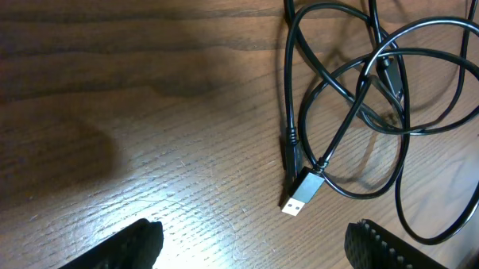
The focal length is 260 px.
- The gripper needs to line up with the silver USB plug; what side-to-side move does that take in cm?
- 3.0 centimeters right
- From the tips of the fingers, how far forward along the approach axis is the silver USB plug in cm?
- Approximately 6.4 centimeters
